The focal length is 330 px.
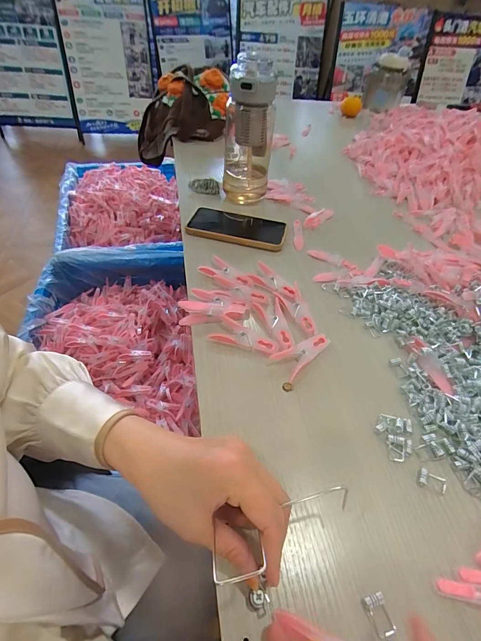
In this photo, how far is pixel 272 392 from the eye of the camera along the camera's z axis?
34.4 cm

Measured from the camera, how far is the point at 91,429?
0.887 feet

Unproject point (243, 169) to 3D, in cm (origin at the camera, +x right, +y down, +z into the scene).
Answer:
(0.6, -27.2, 59.4)

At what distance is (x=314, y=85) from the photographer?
2142 millimetres

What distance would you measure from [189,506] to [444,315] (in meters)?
0.37

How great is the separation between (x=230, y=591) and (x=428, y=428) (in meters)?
0.23

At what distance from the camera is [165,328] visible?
93.6 cm

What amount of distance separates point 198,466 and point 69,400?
0.15m

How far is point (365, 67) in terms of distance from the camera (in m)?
2.01

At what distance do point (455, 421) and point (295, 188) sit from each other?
47.7 cm

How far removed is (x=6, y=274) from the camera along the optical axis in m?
1.49

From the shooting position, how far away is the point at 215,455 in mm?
236

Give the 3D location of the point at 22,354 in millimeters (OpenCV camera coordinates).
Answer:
(-214, 34, 324)

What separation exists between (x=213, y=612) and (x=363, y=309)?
1.324 feet

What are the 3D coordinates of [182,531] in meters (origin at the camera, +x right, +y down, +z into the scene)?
(-0.040, 0.147, 0.230)

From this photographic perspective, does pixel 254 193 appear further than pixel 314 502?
Yes

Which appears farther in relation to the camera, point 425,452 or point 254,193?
point 254,193

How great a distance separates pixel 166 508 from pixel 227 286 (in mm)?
267

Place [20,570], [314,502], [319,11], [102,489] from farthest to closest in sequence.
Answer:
[319,11]
[102,489]
[314,502]
[20,570]

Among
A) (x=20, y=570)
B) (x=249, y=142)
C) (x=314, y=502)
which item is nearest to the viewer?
(x=20, y=570)

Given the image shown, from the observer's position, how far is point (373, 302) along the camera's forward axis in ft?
1.42

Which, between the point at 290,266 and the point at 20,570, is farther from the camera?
the point at 290,266

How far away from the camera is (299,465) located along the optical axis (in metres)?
0.30
